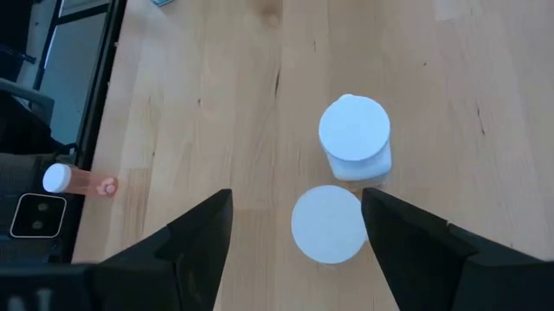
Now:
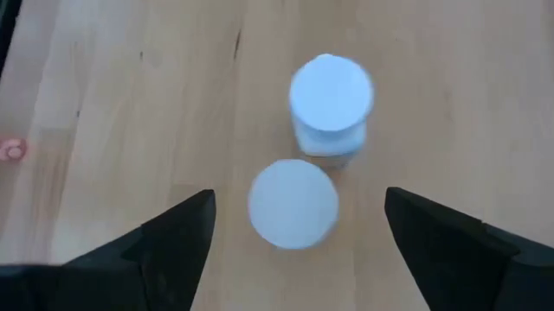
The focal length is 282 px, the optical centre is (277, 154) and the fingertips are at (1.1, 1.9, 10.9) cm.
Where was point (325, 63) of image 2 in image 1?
[348, 103]
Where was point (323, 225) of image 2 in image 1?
[355, 243]
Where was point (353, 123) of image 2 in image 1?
[375, 152]
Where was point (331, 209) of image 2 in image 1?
[361, 228]
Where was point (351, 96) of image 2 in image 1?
[372, 129]
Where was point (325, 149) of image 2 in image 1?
[354, 175]
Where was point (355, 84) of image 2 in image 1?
[374, 119]
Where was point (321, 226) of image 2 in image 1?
[353, 244]
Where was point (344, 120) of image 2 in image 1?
[367, 150]
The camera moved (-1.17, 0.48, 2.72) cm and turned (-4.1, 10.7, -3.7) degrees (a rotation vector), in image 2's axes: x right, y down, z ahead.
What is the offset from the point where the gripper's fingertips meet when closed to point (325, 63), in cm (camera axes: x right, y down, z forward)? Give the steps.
Match in image 1: (348, 103)
Lens distortion: small
Without the rotation = (348, 103) rotated by (4.1, -10.7, 3.7) degrees = (298, 87)
Disparity in x = 298 − 325 = -27 px
Pixels from centre = 298 − 277 = 21 px
Depth = (focal length × move right − pixels from centre × move ahead) ÷ disparity = (282 × (-1.17) − 21 × 2.72) ÷ (-27) = (-329.94 − 57.12) ÷ (-27) = -387.06 ÷ (-27) = 14.3 cm
Right of the camera = (x − centre x) × depth ÷ focal length = (325 − 277) × 14.3 ÷ 282 = 2.4 cm
Down from the camera = (y − centre y) × depth ÷ focal length = (63 − 154) × 14.3 ÷ 282 = -4.6 cm
From the fingertips = (right, down, depth) − fingertips = (2.4, -4.6, 14.3) − (1.1, 1.9, 10.9) = (1.3, -6.5, 3.4) cm
Between the fingers? no
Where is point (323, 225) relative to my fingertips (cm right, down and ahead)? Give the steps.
Match in image 1: (355, 243)
Lens distortion: small
Without the rotation = (355, 243) rotated by (4.1, -10.7, 3.7) degrees = (295, 222)
Disparity in x = 295 − 323 = -28 px
Pixels from centre = 295 − 277 = 18 px
Depth = (focal length × move right − pixels from centre × move ahead) ÷ disparity = (282 × (-1.17) − 18 × 2.72) ÷ (-28) = (-329.94 − 48.96) ÷ (-28) = -378.9 ÷ (-28) = 13.5 cm
Right of the camera = (x − centre x) × depth ÷ focal length = (323 − 277) × 13.5 ÷ 282 = 2.2 cm
Down from the camera = (y − centre y) × depth ÷ focal length = (225 − 154) × 13.5 ÷ 282 = 3.4 cm
From the fingertips = (right, down, depth) − fingertips = (2.2, 3.4, 13.5) − (1.1, 1.9, 10.9) = (1.1, 1.5, 2.6) cm
Between the fingers? no
